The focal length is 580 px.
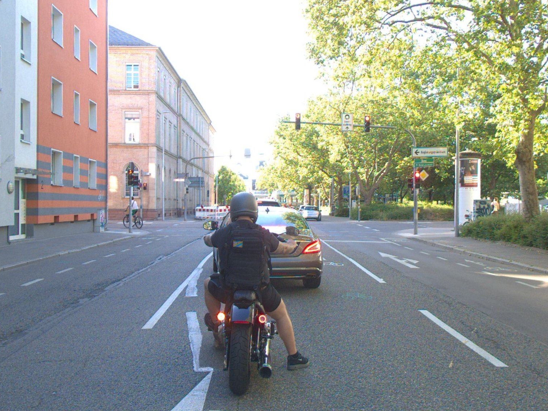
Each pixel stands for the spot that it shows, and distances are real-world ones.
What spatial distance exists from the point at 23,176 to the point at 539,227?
17.5 metres

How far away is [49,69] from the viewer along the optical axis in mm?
22823

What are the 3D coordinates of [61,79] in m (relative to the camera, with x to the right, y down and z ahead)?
(-8.80, -4.98, 24.25)

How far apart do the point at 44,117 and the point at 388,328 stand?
1886cm

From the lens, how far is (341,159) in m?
55.8

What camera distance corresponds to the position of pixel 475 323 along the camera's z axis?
770 centimetres

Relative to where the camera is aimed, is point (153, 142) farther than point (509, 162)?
Yes

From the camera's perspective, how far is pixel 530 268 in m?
15.1

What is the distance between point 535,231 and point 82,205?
19.1 meters

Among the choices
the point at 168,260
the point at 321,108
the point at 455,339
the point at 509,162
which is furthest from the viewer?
the point at 321,108

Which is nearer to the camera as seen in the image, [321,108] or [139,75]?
[139,75]

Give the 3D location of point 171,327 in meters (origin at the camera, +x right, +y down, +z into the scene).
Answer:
(-1.27, 1.45, 7.27)

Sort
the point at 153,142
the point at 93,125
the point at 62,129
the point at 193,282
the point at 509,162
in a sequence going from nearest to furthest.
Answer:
the point at 193,282
the point at 62,129
the point at 509,162
the point at 93,125
the point at 153,142

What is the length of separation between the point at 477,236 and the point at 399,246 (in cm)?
460

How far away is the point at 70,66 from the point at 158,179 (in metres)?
25.5

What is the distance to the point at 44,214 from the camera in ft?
73.6

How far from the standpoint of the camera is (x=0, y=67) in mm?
18723

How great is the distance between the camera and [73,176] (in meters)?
25.8

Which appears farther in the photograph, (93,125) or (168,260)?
(93,125)

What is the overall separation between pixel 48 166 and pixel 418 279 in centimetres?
1629

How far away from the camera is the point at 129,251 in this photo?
19340 millimetres

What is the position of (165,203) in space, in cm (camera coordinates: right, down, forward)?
(-985, -17, 5315)

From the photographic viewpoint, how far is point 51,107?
23.1 m
